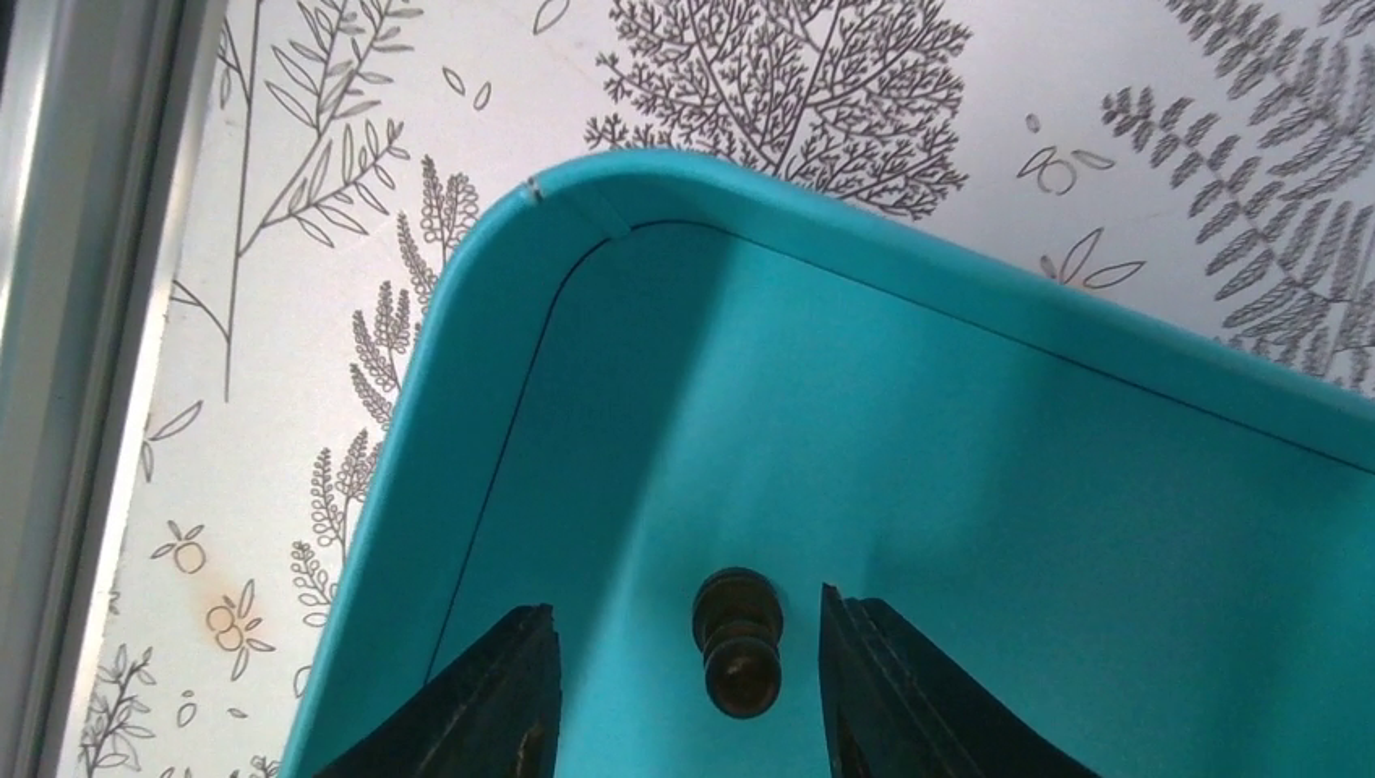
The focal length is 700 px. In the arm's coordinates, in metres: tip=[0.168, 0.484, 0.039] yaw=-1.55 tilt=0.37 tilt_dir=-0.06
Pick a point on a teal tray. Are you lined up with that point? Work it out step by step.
Teal tray: pixel (732, 380)
Where the gripper would land: (702, 600)
Error right in the picture ≈ 0.006 m
Error up in the picture ≈ 0.035 m
Picture right, in the arm's axes = (cos(yaw), sin(yaw)) = (cos(-1.55), sin(-1.55)) = (0.021, -1.000)
Picture up, in the arm's axes = (-sin(yaw), cos(yaw)) = (1.000, 0.021)
Move = error right × picture right + error up × picture up = 0.006 × (0.021, -1.000) + 0.035 × (1.000, 0.021) = (0.035, -0.005) m
Target = tip + move = (0.168, 0.484) + (0.035, -0.005) = (0.203, 0.479) m
Length of the move = √(0.035² + (-0.005)²) = 0.035 m
Lined up (within 0.02 m)? 0.035 ≥ 0.02, so no
